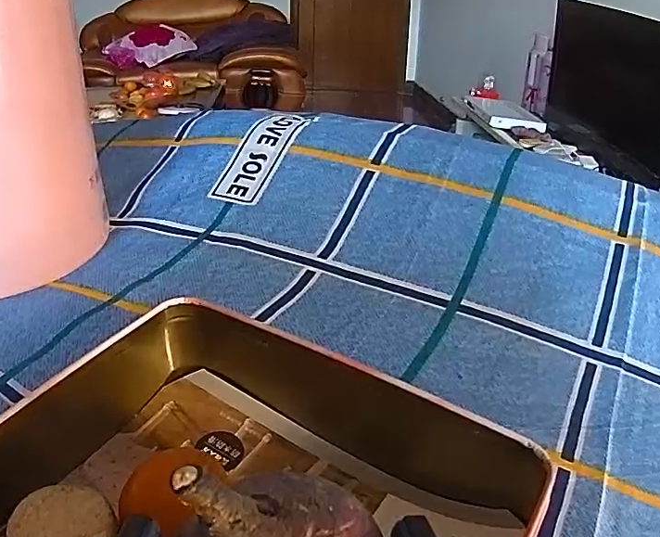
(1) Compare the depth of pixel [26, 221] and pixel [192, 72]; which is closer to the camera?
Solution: pixel [26, 221]
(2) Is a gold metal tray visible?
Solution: yes
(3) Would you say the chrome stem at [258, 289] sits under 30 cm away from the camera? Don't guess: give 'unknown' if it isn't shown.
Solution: unknown
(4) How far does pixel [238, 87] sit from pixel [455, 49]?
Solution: 137.2 cm
